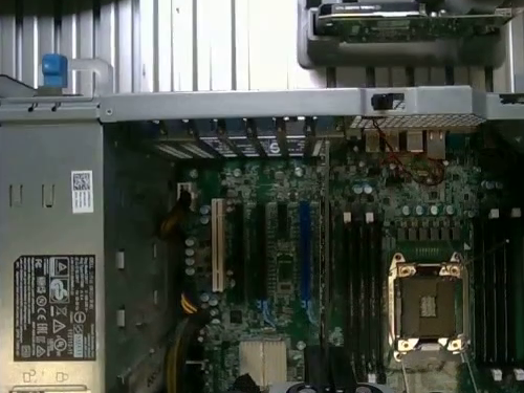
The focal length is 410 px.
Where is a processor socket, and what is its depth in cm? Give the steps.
Position in the image: (427, 291)
Endpoints: (426, 263), (429, 350)
Apparent size = sqrt((429 - 426)^2 + (350 - 263)^2) = 87 px
True size ≈ 8.1 cm
Depth = focal length * true size / apparent size = 410 * 8.1 / 87 = 38.2 cm
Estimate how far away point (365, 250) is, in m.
0.392
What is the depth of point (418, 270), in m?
0.392
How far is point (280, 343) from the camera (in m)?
0.388
